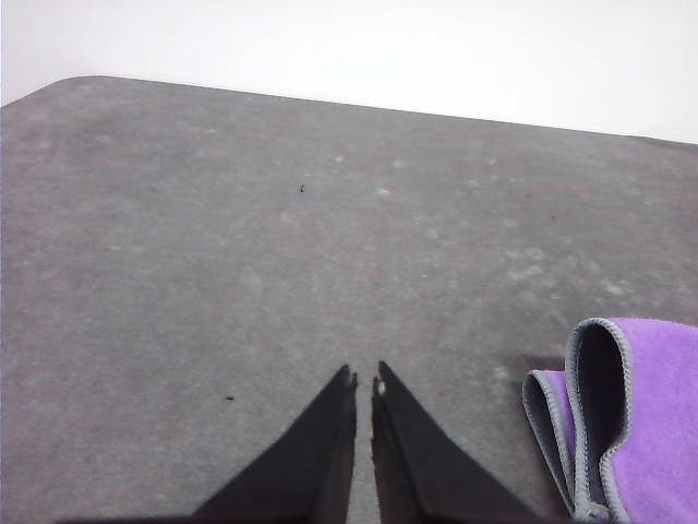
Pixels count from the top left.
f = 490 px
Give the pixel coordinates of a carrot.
No carrot in view, so I can't say.

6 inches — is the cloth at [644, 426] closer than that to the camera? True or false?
False.

